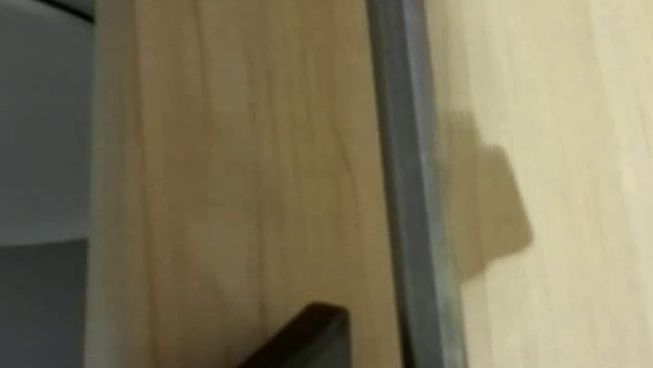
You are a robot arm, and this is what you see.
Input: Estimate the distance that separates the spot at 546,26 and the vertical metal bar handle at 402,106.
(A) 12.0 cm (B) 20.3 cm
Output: A
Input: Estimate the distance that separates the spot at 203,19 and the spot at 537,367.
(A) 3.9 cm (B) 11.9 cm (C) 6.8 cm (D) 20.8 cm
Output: B
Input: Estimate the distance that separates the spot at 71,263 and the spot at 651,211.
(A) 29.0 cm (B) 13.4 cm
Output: A
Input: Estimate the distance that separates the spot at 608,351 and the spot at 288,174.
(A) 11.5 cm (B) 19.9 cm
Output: A
